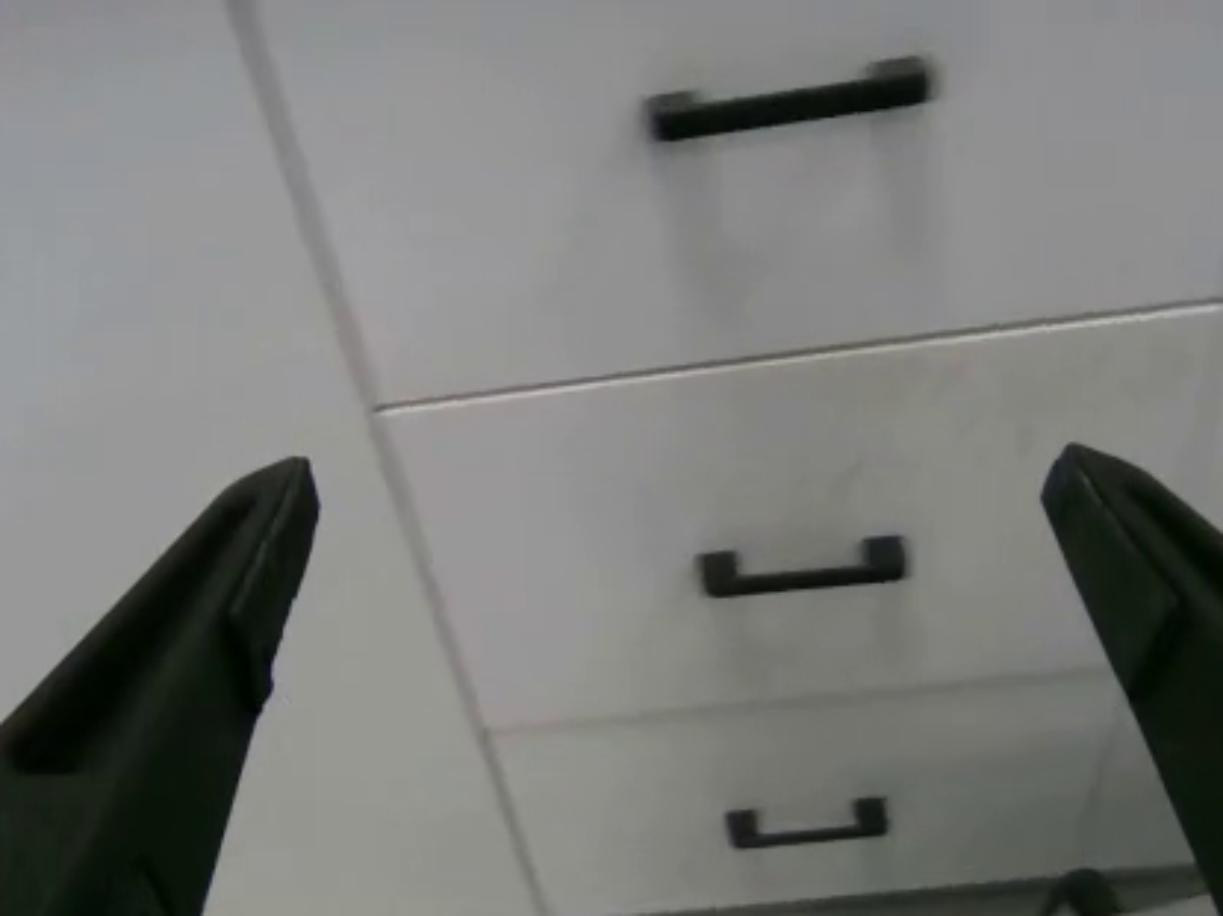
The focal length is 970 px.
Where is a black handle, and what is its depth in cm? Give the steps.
Position in the image: (894, 86)
Endpoints: (650, 121), (932, 78)
Span in pixels = sqrt((932 - 650)**2 + (121 - 78)**2) = 285 px
Physical span ~ 9.7 cm
Distance = focal length * physical span / span in pixels = 970 * 9.7 / 285 = 33.0 cm
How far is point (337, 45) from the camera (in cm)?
33.1
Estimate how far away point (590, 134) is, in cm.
35.1
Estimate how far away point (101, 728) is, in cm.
8.6
